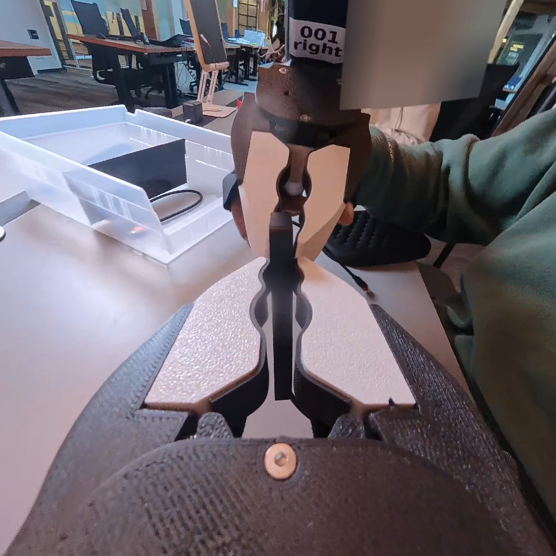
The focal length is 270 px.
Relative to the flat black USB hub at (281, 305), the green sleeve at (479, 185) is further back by twenty-one centimetres.
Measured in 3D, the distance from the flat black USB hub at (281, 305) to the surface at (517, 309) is twenty-four centimetres.
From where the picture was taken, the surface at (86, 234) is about thirty-six centimetres away.
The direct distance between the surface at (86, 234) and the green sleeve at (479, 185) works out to fifty-two centimetres.
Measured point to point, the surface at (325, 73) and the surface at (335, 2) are five centimetres apart.
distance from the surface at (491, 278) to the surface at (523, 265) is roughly three centimetres
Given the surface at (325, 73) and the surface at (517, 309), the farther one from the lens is the surface at (517, 309).
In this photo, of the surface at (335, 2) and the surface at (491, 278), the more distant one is the surface at (491, 278).
